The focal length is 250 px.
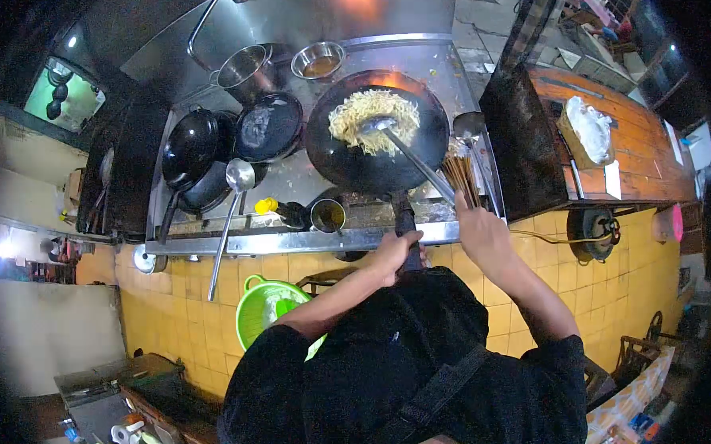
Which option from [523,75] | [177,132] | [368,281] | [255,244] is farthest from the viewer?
[255,244]

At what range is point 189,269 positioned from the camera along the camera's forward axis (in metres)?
1.50

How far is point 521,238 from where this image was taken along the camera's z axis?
3.974ft

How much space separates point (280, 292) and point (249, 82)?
0.83 m

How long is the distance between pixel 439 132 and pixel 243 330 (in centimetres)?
97.6

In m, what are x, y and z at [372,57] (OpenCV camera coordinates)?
(0.074, -0.655, 0.816)

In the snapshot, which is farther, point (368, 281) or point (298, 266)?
point (298, 266)

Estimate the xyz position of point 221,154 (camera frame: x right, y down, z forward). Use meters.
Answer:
(-0.488, -0.249, 0.779)

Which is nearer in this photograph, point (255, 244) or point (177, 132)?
point (177, 132)

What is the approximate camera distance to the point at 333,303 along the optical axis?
0.38 meters

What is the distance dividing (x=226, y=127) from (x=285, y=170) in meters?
0.31

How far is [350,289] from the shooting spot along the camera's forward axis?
38.6 centimetres

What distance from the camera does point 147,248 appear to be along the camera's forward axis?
865 mm

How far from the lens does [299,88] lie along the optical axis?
0.85 metres

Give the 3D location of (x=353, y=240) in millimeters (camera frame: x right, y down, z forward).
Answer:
(-6, 53, 697)

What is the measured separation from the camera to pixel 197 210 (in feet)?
2.66

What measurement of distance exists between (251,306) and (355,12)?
1.35 m

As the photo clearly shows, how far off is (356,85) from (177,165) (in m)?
0.77

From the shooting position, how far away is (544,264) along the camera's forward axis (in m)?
1.15

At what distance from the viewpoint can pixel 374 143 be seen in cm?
67.2

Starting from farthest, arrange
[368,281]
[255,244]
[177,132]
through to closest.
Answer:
[255,244], [177,132], [368,281]

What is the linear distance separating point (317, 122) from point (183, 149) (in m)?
0.61

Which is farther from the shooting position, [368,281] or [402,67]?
[402,67]
